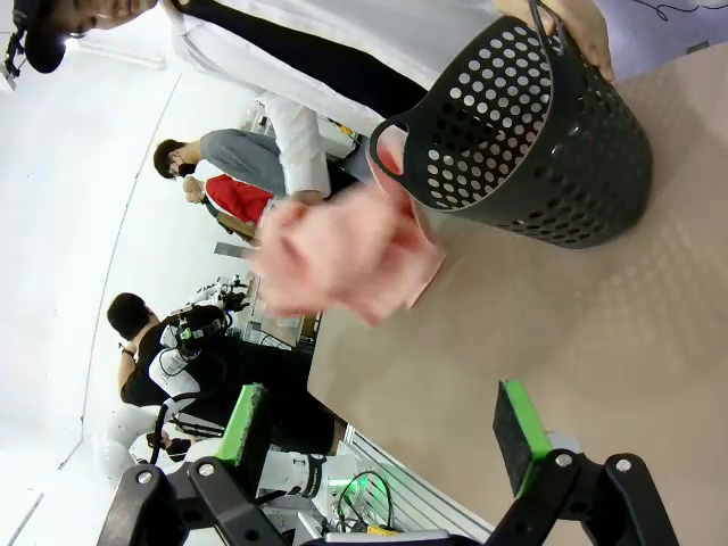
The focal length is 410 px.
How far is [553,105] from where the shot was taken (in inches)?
10.82

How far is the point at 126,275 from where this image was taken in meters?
3.192

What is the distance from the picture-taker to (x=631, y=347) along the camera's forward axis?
359 mm

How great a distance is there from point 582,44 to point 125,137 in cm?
385.0

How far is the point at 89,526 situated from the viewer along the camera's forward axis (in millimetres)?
2202

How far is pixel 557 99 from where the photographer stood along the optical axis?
10.80 inches

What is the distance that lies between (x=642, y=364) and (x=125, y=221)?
12.290ft

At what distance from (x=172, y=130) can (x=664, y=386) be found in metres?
3.943

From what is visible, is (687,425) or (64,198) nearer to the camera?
(687,425)

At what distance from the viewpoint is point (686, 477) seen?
0.256 m

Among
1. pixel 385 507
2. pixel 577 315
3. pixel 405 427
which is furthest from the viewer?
pixel 385 507

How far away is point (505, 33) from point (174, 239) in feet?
11.430

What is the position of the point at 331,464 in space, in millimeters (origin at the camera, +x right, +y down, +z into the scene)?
(-94, 510, 1058)

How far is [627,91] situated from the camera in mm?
415

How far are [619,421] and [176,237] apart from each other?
3610mm

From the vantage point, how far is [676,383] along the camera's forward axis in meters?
0.300

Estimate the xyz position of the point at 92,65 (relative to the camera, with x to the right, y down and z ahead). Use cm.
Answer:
(-261.8, -205.2, 295.0)

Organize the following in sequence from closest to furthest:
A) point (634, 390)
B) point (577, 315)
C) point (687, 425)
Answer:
1. point (687, 425)
2. point (634, 390)
3. point (577, 315)

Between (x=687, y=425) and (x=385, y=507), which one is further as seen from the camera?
(x=385, y=507)

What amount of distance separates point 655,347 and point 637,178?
173 mm

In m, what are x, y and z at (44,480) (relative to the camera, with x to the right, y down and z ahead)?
(-2.801, 1.756, 2.487)

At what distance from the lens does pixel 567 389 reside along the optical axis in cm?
42.3

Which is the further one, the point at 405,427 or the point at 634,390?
the point at 405,427
